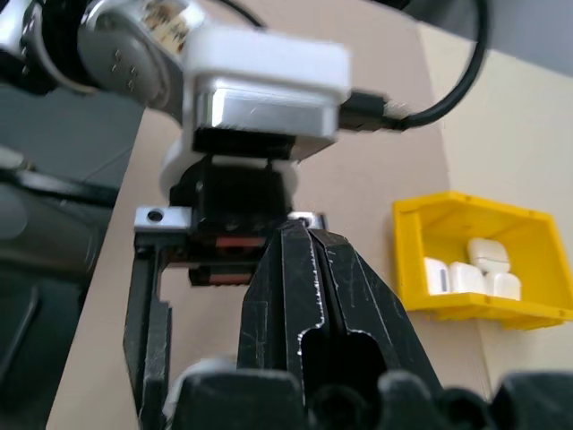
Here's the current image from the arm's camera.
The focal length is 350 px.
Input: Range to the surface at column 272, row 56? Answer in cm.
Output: 10.0 cm
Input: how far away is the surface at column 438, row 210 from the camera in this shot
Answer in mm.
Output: 349 mm
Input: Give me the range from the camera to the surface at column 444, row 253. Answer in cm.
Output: 38.5 cm
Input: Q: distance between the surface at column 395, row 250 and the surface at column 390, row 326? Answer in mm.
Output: 319 mm
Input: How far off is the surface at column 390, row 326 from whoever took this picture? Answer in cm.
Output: 6.2 cm
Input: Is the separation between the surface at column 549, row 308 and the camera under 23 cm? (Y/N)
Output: N
